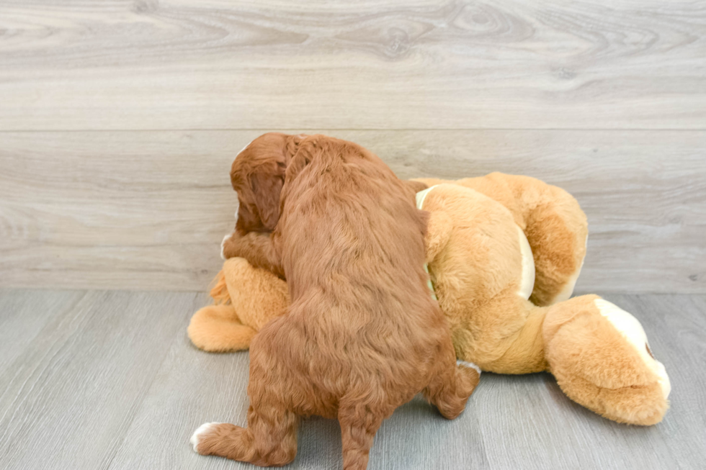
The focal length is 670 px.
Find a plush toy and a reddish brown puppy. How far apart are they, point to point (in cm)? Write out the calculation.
Plush toy: at (495, 296), depth ≈ 63.2 cm
Reddish brown puppy: at (336, 301), depth ≈ 54.3 cm
Offset in the image plane ≈ 14.8 cm
Depth offset = 63.2 - 54.3 = 8.9 cm
Total distance = sqrt(offset in the image plane^2 + depth offset^2) = sqrt(14.8^2 + 8.9^2) = 17.3 cm
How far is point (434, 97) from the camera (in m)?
0.735
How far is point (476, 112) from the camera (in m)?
0.740
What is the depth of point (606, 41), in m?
0.708
